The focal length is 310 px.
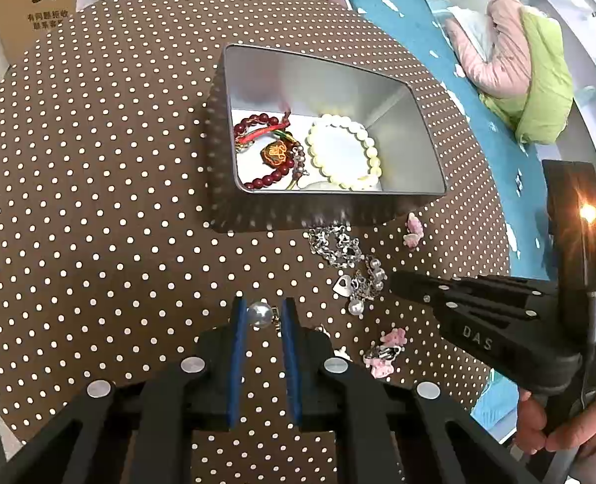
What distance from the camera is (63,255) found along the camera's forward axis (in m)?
0.140

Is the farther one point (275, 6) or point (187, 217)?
point (275, 6)

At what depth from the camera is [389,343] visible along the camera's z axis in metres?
0.212

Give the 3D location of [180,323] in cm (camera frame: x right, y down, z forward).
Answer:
(-6.7, 4.7, 16.3)

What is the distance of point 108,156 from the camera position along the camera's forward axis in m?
0.163

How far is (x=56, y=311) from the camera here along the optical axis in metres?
0.131

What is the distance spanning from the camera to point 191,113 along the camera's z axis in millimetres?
193

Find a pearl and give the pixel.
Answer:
[259, 313]

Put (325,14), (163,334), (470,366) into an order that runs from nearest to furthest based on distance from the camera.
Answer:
(163,334) → (470,366) → (325,14)

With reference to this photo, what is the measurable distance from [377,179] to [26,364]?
0.944 feet

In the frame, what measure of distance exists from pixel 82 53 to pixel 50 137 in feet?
0.278

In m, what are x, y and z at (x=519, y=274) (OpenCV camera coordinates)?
(0.771, 0.119, 0.850)

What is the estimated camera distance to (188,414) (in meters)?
0.061

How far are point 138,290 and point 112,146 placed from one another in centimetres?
9.6

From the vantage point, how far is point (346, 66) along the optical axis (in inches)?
6.91

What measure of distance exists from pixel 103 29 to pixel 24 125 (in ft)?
0.373

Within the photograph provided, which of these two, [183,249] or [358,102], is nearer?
[183,249]

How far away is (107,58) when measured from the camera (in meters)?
0.173
